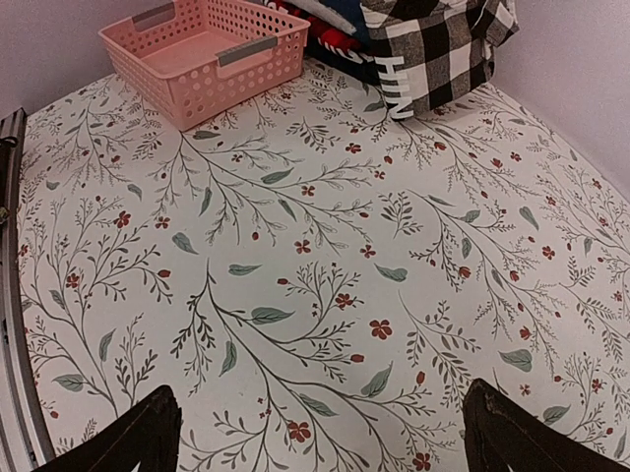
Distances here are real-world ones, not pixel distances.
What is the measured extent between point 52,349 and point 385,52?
0.411 meters

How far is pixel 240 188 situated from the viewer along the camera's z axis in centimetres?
31.4

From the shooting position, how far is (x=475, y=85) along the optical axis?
14.24 inches

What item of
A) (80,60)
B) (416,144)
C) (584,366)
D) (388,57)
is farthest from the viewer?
(80,60)

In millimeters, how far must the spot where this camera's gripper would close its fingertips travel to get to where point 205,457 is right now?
153

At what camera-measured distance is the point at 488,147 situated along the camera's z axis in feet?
1.216

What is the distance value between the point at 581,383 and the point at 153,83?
52.8cm

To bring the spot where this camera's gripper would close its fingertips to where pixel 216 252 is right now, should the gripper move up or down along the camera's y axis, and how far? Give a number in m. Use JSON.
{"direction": "up", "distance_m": 0.037}

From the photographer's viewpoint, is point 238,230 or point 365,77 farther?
point 365,77

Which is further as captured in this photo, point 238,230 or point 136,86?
point 136,86

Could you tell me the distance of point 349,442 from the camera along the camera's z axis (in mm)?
194

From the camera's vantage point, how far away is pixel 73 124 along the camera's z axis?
379 mm

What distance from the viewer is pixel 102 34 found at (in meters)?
0.378

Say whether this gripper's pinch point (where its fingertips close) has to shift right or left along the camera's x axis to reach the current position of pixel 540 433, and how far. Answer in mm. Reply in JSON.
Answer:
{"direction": "right", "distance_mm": 51}

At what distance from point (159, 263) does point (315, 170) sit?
0.172 m

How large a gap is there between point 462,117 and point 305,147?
224 mm

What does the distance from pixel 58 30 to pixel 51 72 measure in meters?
0.079

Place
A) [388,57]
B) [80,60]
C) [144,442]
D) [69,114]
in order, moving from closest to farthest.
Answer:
[144,442]
[388,57]
[69,114]
[80,60]

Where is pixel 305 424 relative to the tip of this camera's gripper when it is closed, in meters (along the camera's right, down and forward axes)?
(-0.009, 0.076, 0.107)

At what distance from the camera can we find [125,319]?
0.768ft

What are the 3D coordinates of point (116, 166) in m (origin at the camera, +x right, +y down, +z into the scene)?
(-0.227, -0.076, 0.329)

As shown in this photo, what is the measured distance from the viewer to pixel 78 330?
0.223m

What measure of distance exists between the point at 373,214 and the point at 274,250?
0.096m

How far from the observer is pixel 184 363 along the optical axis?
0.219 meters

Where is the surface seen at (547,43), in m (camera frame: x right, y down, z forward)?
(0.353, -0.291, 0.371)

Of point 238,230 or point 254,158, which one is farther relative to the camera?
point 254,158

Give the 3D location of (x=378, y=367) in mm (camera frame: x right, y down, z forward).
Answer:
(44, 96, 225)
